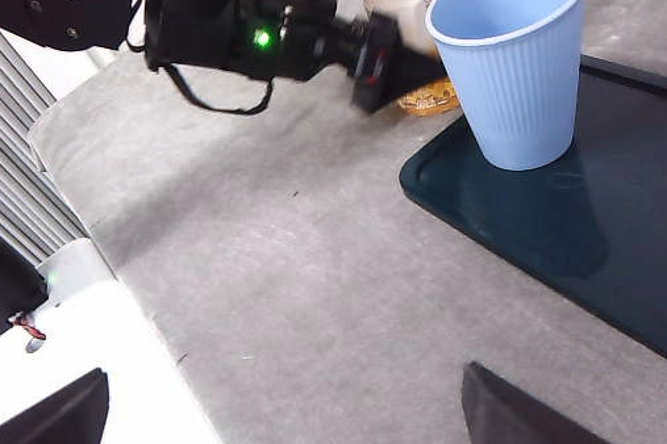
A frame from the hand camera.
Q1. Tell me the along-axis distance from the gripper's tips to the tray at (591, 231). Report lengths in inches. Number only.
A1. 7.9

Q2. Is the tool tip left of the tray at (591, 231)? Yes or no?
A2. yes

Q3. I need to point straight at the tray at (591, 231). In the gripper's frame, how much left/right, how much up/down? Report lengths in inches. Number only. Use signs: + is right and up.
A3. (6.5, -1.6)

